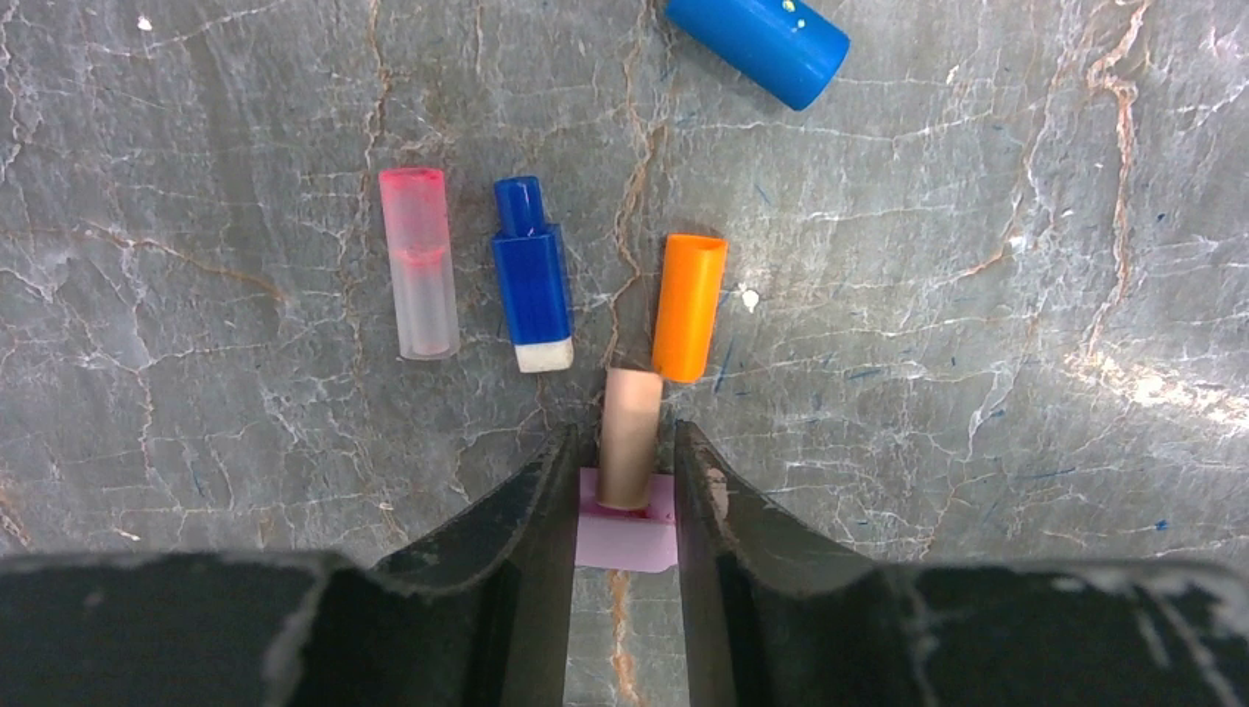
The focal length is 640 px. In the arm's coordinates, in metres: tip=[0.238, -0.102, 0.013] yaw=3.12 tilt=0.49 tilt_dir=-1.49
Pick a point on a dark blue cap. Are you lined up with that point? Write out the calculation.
Dark blue cap: at (526, 243)
Where the gripper would land: (626, 434)
Error right in the image ≈ -0.019 m
Error up in the image ≈ 0.047 m
Image right, in the arm's axes = (cos(yaw), sin(yaw)) = (cos(3.12), sin(3.12)) = (-1.000, 0.022)
Image up, in the arm's axes = (-sin(yaw), cos(yaw)) = (-0.022, -1.000)
Move = error right * image right + error up * image up = -0.019 * (-1.000, 0.022) + 0.047 * (-0.022, -1.000) = (0.018, -0.047) m
New position = tip + move = (0.238, -0.102) + (0.018, -0.047) = (0.256, -0.149) m
Length of the move = sqrt(0.018^2 + (-0.047)^2) = 0.050 m
Lined up (within 0.02 m)? 0.050 >= 0.02, so no
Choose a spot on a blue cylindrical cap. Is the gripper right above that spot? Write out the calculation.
Blue cylindrical cap: at (782, 44)
Where the gripper would land: (626, 434)
Error right in the image ≈ 0.028 m
Error up in the image ≈ 0.082 m
Image right, in the arm's axes = (cos(yaw), sin(yaw)) = (cos(3.12), sin(3.12)) = (-1.000, 0.022)
Image up, in the arm's axes = (-sin(yaw), cos(yaw)) = (-0.022, -1.000)
Move = error right * image right + error up * image up = 0.028 * (-1.000, 0.022) + 0.082 * (-0.022, -1.000) = (-0.030, -0.081) m
New position = tip + move = (0.238, -0.102) + (-0.030, -0.081) = (0.208, -0.183) m
Length of the move = sqrt((-0.030)^2 + (-0.081)^2) = 0.086 m
Lined up (within 0.02 m)? 0.086 >= 0.02, so no
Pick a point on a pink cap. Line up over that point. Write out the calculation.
Pink cap: at (414, 184)
Where the gripper would land: (626, 434)
Error right in the image ≈ -0.040 m
Error up in the image ≈ 0.058 m
Image right, in the arm's axes = (cos(yaw), sin(yaw)) = (cos(3.12), sin(3.12)) = (-1.000, 0.022)
Image up, in the arm's axes = (-sin(yaw), cos(yaw)) = (-0.022, -1.000)
Move = error right * image right + error up * image up = -0.040 * (-1.000, 0.022) + 0.058 * (-0.022, -1.000) = (0.039, -0.059) m
New position = tip + move = (0.238, -0.102) + (0.039, -0.059) = (0.277, -0.161) m
Length of the move = sqrt(0.039^2 + (-0.059)^2) = 0.071 m
Lined up to begin with (within 0.02 m)? 0.071 >= 0.02, so no
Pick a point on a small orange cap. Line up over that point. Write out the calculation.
Small orange cap: at (695, 254)
Where the gripper would land: (626, 434)
Error right in the image ≈ 0.014 m
Error up in the image ≈ 0.044 m
Image right, in the arm's axes = (cos(yaw), sin(yaw)) = (cos(3.12), sin(3.12)) = (-1.000, 0.022)
Image up, in the arm's axes = (-sin(yaw), cos(yaw)) = (-0.022, -1.000)
Move = error right * image right + error up * image up = 0.014 * (-1.000, 0.022) + 0.044 * (-0.022, -1.000) = (-0.015, -0.044) m
New position = tip + move = (0.238, -0.102) + (-0.015, -0.044) = (0.223, -0.146) m
Length of the move = sqrt((-0.015)^2 + (-0.044)^2) = 0.046 m
Lined up to begin with (within 0.02 m)? 0.046 >= 0.02, so no
